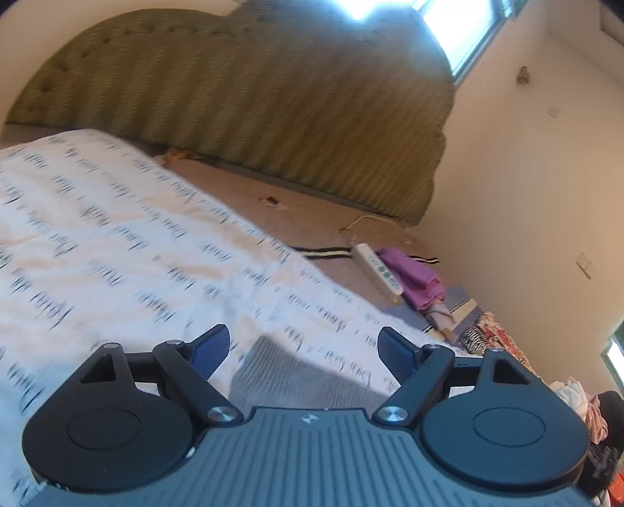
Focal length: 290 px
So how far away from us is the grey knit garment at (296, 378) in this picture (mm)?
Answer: 273 mm
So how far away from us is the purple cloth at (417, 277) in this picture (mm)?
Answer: 778 mm
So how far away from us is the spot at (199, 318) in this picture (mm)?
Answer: 260 mm
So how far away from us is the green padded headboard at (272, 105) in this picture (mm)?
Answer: 667 mm
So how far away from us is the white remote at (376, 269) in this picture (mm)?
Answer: 711 mm
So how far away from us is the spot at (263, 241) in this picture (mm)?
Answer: 407 mm
